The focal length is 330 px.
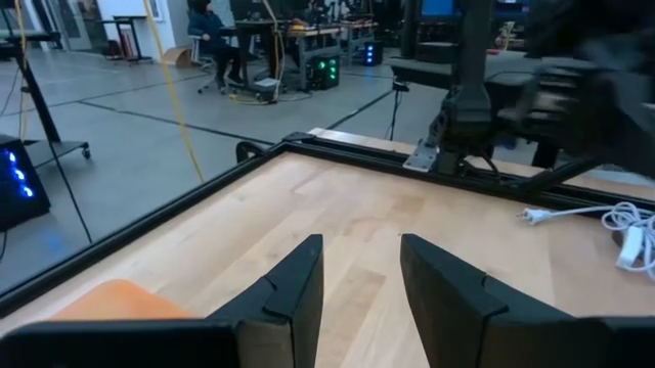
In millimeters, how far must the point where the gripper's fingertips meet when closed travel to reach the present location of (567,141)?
225

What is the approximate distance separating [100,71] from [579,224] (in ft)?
22.454

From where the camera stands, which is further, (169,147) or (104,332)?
(169,147)

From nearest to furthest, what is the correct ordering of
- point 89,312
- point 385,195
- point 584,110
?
point 584,110
point 89,312
point 385,195

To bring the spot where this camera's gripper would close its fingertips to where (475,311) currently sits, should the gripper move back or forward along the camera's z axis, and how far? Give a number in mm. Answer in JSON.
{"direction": "back", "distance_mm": 48}

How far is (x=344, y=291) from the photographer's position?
15.56 inches

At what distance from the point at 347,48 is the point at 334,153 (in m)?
5.597

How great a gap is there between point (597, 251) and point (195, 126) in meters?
3.714

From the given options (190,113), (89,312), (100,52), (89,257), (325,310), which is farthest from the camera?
(100,52)

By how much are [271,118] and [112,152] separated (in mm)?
1642

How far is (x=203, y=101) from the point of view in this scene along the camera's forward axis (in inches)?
176.31

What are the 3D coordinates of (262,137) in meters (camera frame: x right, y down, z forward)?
(-0.675, -0.501, 3.308)

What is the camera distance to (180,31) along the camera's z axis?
230.25 inches

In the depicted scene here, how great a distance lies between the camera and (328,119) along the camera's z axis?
12.484 feet

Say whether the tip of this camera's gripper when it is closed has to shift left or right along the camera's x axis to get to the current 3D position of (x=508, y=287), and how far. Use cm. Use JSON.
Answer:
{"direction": "right", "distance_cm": 2.7}

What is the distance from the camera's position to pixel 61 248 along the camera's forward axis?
1.794 m

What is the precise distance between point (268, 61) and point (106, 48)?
3.412 meters

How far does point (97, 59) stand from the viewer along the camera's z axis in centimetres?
600.1

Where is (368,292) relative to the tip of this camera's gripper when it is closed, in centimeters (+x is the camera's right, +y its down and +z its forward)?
(3.6, 10.6, 28.4)

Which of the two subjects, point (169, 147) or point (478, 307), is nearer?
point (478, 307)

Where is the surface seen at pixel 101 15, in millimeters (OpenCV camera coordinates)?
(-3977, -2996, 5709)

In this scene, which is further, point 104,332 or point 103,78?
point 103,78

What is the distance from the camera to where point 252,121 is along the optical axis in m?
3.780

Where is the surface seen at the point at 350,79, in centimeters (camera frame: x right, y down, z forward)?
(34.4, -184.2, 561.9)

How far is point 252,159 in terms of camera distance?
27.48 inches

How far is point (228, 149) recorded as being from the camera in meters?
3.031

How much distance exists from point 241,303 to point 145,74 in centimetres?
654.2
